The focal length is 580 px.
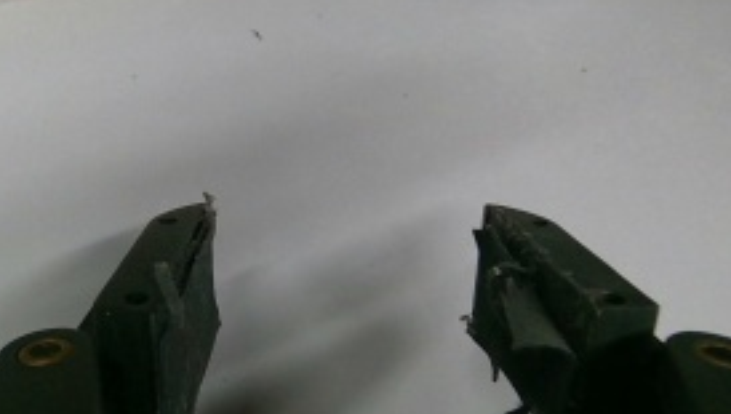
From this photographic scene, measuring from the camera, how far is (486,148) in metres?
0.151

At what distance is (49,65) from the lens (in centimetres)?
12.2

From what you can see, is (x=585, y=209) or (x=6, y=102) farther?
(x=585, y=209)

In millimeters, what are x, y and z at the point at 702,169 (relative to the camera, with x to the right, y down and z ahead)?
(92, -10, 171)

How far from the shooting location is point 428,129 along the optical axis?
5.81 inches

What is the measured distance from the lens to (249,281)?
11.7cm

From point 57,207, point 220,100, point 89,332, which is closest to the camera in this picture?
point 89,332

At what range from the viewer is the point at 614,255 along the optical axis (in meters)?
0.149

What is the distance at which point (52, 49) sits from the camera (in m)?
0.124

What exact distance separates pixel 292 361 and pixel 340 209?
1.41 inches

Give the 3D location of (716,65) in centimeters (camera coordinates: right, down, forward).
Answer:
(10.7, -4.3, 19.2)

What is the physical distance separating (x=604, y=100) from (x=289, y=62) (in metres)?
0.090

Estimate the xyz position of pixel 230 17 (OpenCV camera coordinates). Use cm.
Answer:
(-3.4, -4.7, 14.3)

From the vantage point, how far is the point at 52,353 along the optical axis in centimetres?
6.1

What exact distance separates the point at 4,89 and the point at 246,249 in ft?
0.207

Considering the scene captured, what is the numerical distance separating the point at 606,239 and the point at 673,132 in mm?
46

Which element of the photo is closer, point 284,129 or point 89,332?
point 89,332

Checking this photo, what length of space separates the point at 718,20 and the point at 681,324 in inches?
4.48

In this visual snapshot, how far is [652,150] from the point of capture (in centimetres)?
16.8

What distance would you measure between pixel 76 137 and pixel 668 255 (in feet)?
0.473

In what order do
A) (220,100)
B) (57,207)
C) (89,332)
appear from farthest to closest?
(220,100)
(57,207)
(89,332)

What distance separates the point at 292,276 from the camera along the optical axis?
0.395 feet

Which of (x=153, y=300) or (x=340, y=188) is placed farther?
(x=340, y=188)
